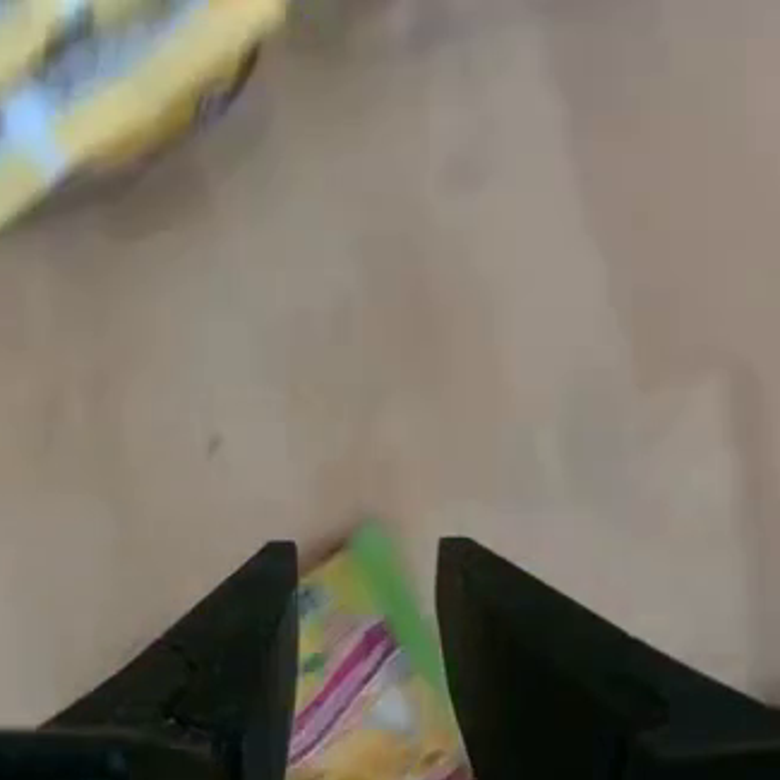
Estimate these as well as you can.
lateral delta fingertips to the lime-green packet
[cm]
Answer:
Approximately 2.2 cm to the right.
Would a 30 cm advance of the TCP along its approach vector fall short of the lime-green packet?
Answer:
No.
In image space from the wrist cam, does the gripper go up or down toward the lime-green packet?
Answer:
Nudge it down.
